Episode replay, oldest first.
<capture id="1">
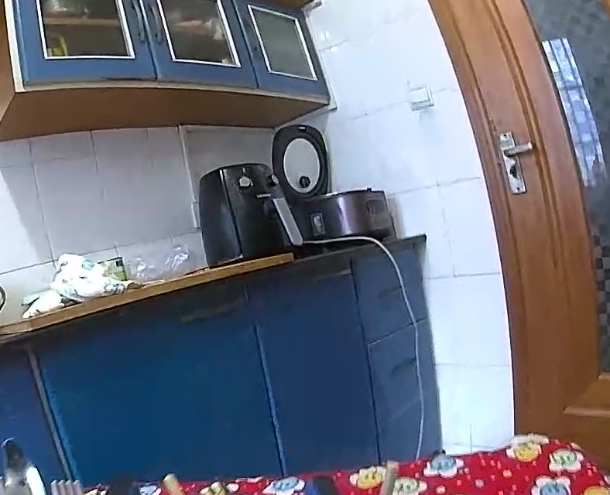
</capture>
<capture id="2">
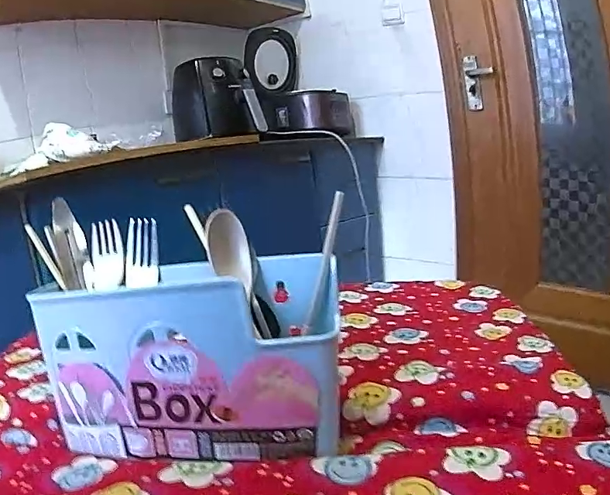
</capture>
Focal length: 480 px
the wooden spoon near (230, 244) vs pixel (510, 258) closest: The wooden spoon near (230, 244)
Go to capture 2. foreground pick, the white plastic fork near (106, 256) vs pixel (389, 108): The white plastic fork near (106, 256)
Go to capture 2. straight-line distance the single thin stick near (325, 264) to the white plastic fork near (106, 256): 0.5 ft
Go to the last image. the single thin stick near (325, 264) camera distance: 1.0 ft
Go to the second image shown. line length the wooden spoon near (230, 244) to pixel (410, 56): 4.8 ft
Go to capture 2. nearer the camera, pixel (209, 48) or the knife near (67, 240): The knife near (67, 240)
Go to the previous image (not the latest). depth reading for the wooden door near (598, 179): 3.8 ft
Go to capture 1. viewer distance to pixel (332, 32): 5.4 ft
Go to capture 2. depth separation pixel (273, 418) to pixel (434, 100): 4.2 ft
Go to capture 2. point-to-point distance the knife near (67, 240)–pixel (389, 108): 4.8 ft
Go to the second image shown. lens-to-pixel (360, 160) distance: 5.3 ft
